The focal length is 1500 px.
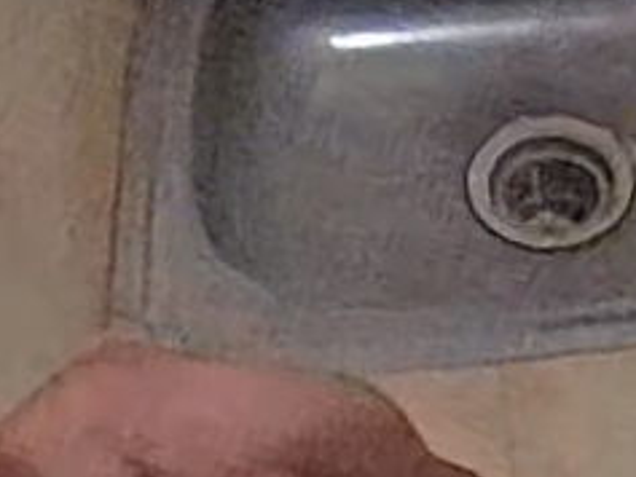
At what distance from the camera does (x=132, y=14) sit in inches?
36.48

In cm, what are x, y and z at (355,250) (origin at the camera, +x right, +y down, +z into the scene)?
(2.4, 0.7, 94.9)

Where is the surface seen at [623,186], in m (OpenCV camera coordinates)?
(0.199, -0.034, 0.967)

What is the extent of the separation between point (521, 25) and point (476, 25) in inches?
1.21

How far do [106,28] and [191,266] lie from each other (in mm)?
189

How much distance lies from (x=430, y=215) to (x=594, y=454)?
11.30 inches

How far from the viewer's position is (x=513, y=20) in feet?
3.262

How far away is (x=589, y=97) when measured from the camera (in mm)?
983

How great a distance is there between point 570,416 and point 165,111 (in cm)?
33.7

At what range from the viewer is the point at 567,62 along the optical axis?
98.7 centimetres

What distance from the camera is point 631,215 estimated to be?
0.963 m

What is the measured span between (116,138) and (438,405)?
0.804 ft

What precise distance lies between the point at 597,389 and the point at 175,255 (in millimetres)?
230

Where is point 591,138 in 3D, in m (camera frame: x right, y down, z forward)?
(0.180, -0.066, 0.978)

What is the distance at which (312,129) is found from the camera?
98.0 centimetres

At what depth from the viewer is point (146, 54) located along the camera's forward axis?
3.020 ft

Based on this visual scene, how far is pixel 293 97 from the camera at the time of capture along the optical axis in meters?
0.985

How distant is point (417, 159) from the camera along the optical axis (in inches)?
38.74
